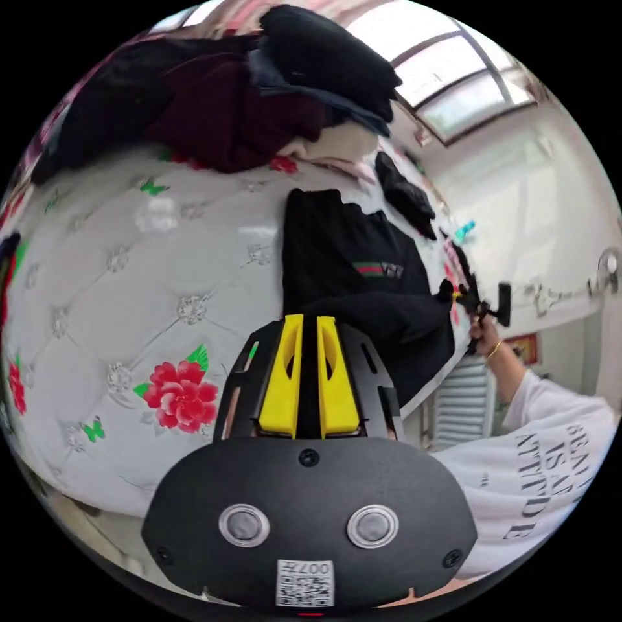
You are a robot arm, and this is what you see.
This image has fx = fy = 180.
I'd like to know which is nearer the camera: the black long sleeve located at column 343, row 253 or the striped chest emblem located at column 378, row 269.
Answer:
Looks like the black long sleeve.
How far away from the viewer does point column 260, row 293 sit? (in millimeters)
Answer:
Estimated at 261 mm.
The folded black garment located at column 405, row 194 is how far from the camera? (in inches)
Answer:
22.3 in.
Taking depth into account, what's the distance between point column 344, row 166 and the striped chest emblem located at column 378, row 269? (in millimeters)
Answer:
Looks like 351 mm.
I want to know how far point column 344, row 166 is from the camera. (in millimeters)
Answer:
Close to 442 mm.
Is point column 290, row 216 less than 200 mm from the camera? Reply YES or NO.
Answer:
NO
